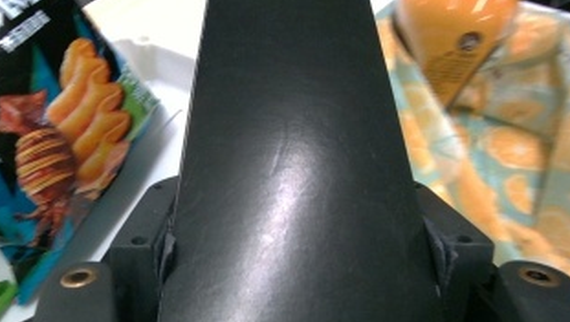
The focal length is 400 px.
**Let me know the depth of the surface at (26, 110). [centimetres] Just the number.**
17.2

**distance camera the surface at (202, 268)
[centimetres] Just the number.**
7.4

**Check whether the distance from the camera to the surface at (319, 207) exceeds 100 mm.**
no

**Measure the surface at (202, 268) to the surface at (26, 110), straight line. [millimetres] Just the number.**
149

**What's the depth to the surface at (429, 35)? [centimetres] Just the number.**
21.4

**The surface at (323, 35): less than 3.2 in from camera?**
no

